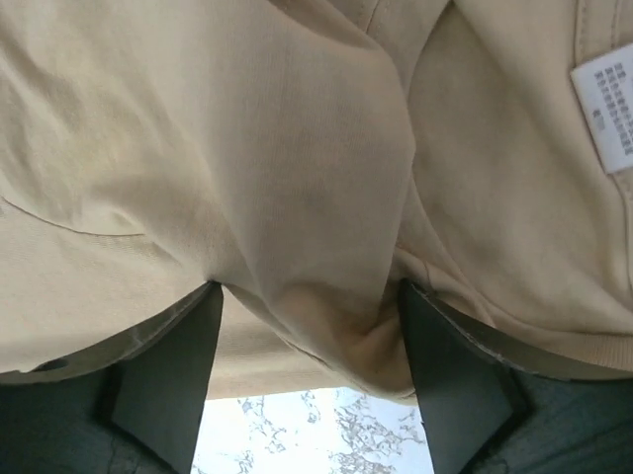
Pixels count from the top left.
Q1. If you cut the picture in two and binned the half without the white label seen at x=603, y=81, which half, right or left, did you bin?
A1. left

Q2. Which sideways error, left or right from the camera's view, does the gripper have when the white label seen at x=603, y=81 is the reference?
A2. left

